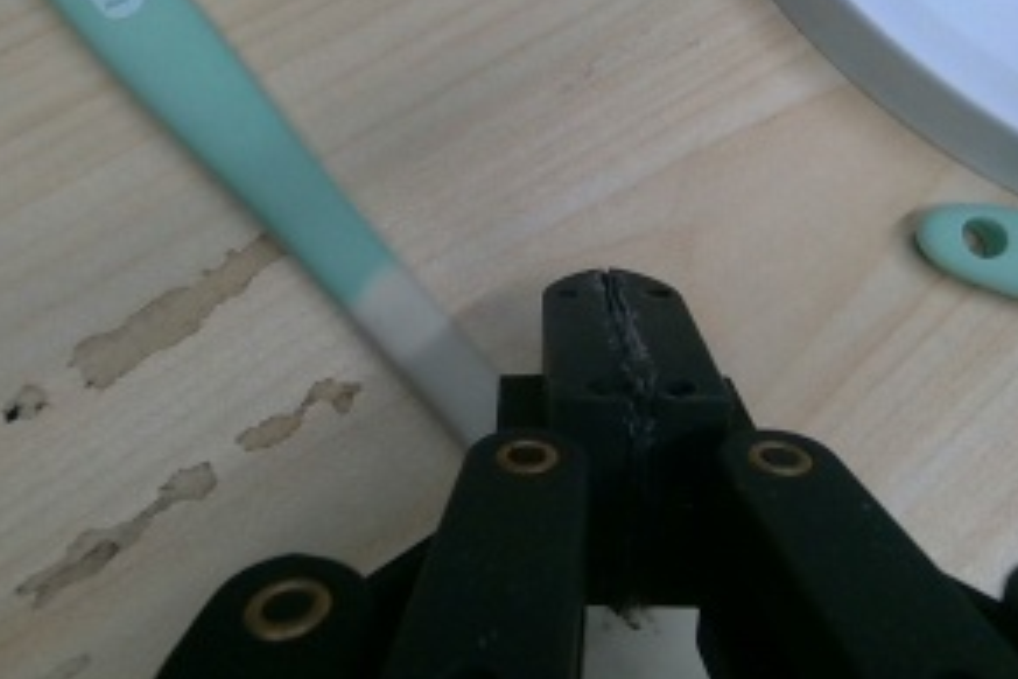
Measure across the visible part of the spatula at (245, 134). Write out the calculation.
Actual size ≈ 1.5 cm
Edge pixels: (206, 170), (274, 110)
Size in pixels = √((274 − 206)² + (170 − 110)²) = 91 px
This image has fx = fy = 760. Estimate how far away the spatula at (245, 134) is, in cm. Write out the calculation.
Depth = focal length × actual size ÷ size in pixels = 760 × 1.5 ÷ 91 = 12.5 cm
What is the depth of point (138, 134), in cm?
12.4
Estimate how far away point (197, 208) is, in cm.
12.1
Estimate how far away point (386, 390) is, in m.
0.11
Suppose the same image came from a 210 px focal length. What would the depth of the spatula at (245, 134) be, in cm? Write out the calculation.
Depth = focal length × actual size ÷ size in pixels = 210 × 1.5 ÷ 91 = 3.5 cm
